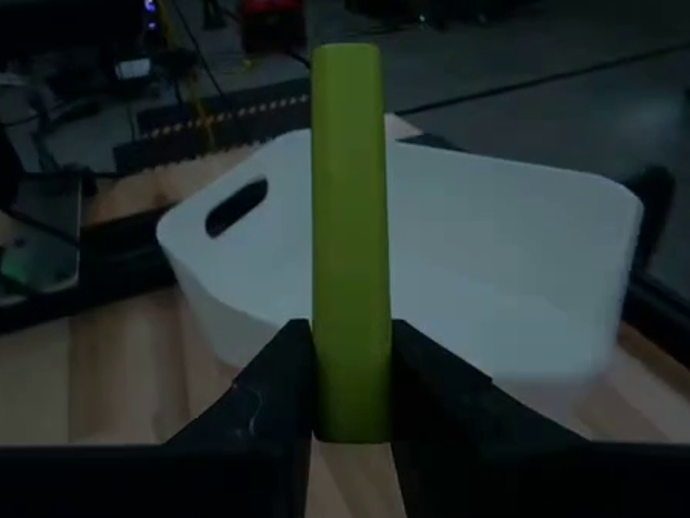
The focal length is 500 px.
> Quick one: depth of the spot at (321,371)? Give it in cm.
About 9.2 cm from the camera.
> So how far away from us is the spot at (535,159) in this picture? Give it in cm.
Maybe 223.2 cm.
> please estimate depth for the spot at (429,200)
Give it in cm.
Close to 28.3 cm.
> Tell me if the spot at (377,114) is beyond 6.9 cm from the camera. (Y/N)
Y.
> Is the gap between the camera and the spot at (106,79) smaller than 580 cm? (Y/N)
Y.
